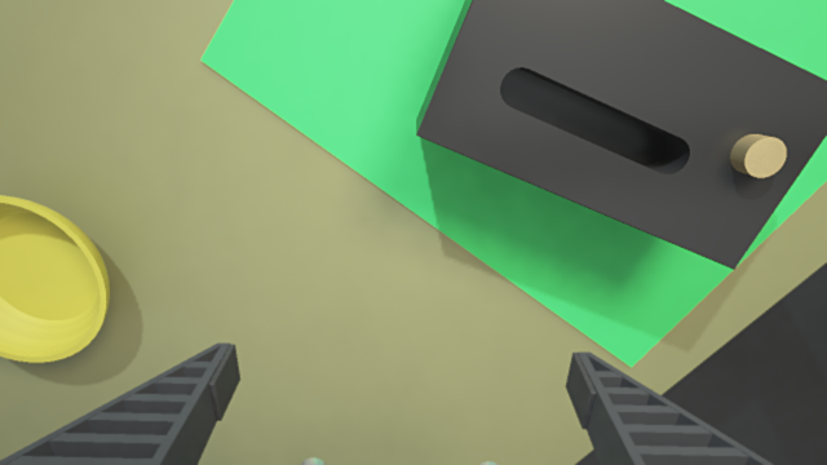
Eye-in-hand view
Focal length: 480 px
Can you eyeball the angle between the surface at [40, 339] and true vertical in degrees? 33
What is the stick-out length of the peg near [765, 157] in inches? 0.4
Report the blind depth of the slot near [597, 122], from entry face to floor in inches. 0.9
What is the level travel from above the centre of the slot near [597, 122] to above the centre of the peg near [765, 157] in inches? 2.7
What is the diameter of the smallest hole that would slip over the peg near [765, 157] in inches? 0.7
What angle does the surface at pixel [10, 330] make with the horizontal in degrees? 56
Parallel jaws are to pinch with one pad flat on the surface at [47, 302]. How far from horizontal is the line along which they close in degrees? 90
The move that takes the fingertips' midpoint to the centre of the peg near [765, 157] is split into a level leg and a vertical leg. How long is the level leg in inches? 6.1
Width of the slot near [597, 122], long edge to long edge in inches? 0.7
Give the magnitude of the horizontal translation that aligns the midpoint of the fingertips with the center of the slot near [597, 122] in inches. 4.0
